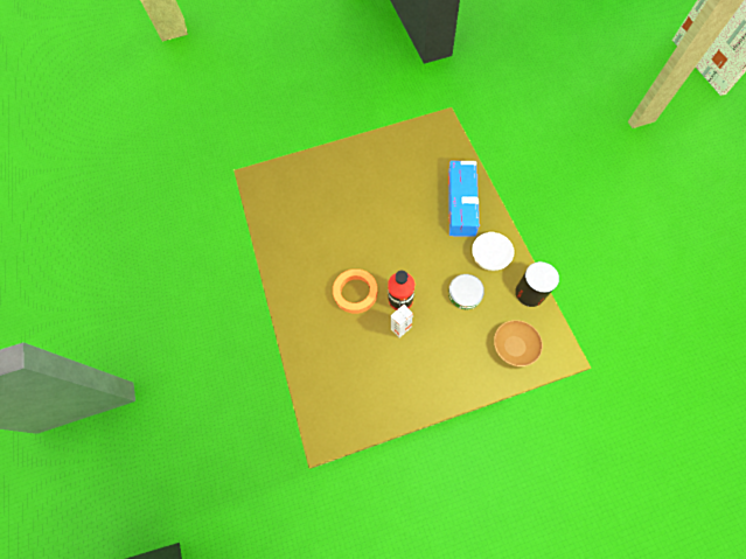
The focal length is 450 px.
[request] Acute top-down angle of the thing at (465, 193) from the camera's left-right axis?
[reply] 87 deg
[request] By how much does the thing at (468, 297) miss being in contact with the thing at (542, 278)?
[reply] 3.2 inches
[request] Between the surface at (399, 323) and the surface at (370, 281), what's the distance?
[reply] 6.9 inches
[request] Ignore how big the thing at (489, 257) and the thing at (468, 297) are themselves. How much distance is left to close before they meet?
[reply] 1.3 inches
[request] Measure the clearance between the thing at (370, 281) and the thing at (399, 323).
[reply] 3.1 inches
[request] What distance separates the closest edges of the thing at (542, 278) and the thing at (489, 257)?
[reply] 1.9 inches
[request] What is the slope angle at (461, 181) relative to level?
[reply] 0 deg
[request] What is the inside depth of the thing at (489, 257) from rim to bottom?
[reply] 1.6 inches
